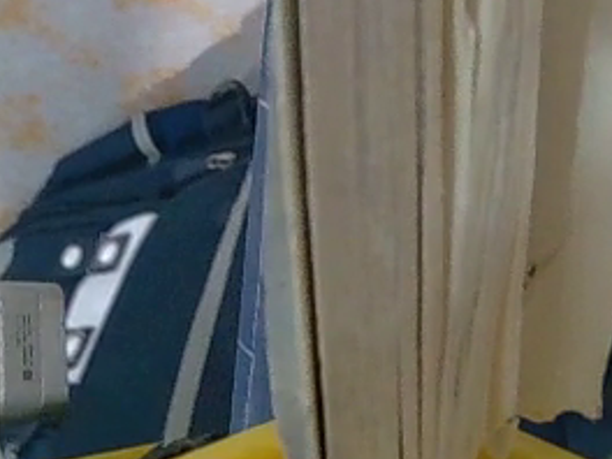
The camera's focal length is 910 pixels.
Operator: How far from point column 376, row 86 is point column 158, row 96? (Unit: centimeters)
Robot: I'd say 59.1 cm.
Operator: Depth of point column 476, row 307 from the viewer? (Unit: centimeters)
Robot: Somewhere near 6.5 cm.
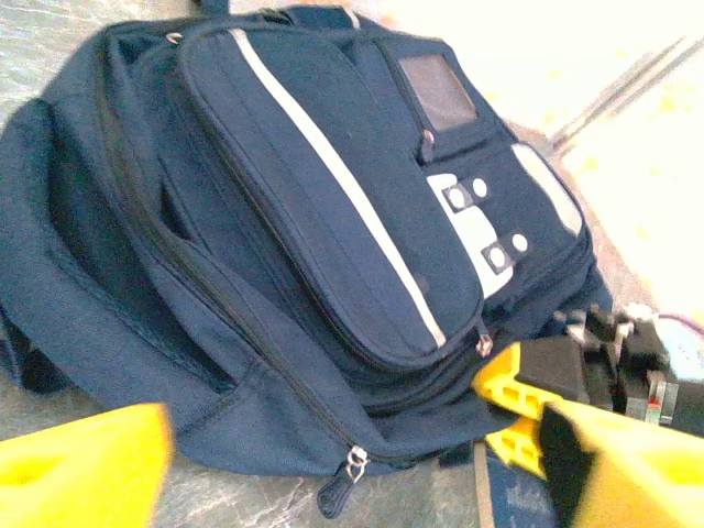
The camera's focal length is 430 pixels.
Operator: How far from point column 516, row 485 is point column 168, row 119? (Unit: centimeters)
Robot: I'd say 29.3 cm.
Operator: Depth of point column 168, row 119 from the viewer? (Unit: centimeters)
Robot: Somewhere near 18.0 cm.
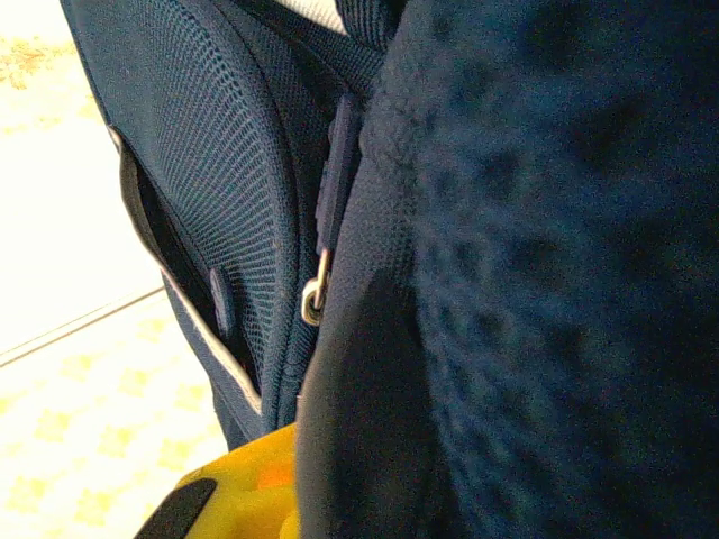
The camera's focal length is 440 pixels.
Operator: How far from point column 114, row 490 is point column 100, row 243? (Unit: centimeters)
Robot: I'd say 37.9 cm.
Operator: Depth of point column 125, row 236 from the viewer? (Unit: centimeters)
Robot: Somewhere near 63.2 cm.
